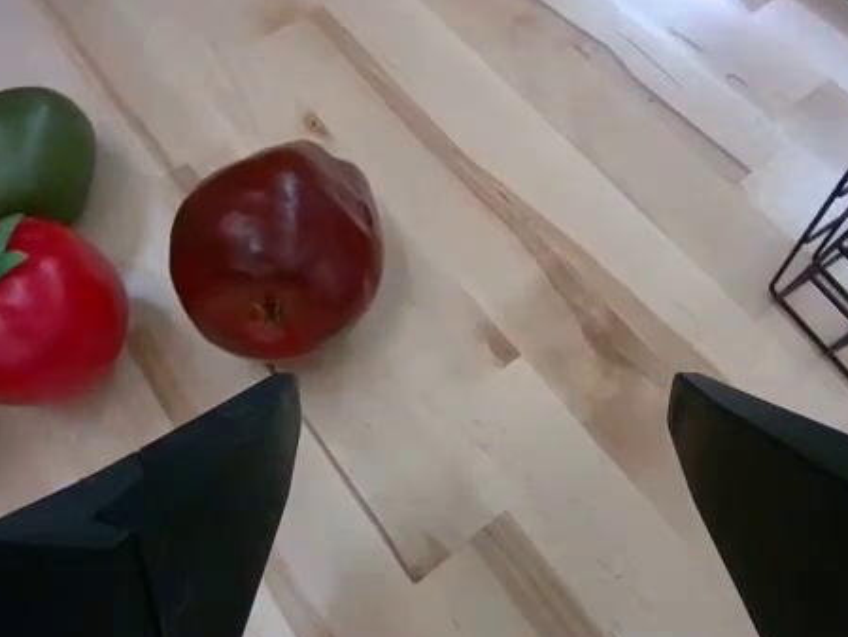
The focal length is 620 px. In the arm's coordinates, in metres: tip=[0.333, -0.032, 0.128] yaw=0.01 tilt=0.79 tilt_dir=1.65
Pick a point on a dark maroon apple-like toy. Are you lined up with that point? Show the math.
Dark maroon apple-like toy: at (276, 250)
Where the gripper would land, going straight down: (495, 500)
Offset right in the picture ~ -0.069 m
Offset up in the picture ~ 0.070 m
Picture right, in the arm's axes = (cos(yaw), sin(yaw)) = (cos(0.01), sin(0.01)) = (1.000, 0.010)
Picture up, in the arm's axes = (-sin(yaw), cos(yaw)) = (-0.010, 1.000)
Move = offset right * picture right + offset up * picture up = -0.069 * (1.000, 0.010) + 0.070 * (-0.010, 1.000) = (-0.070, 0.069) m
Goal = tip + move = (0.333, -0.032) + (-0.070, 0.069) = (0.263, 0.037) m
Distance to move = sqrt((-0.070)**2 + 0.069**2) = 0.098 m
Lined up (within 0.02 m)? 0.098 >= 0.02, so no
